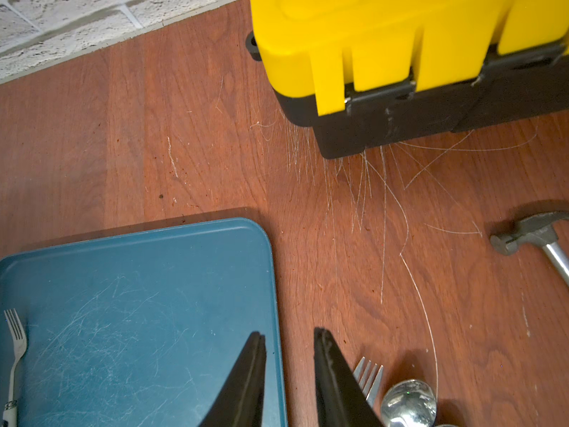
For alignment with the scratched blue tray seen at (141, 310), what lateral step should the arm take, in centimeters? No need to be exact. left by 17
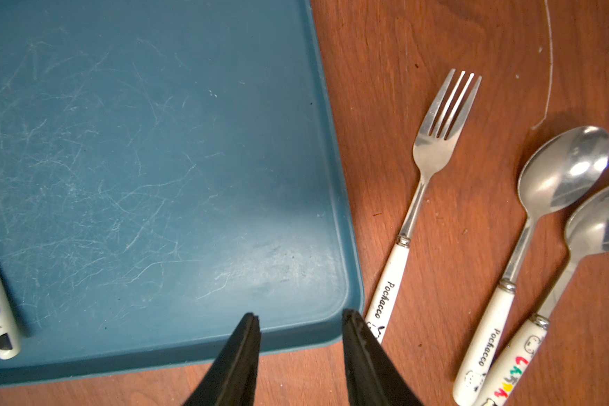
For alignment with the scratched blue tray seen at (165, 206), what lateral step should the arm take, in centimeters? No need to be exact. left by 10
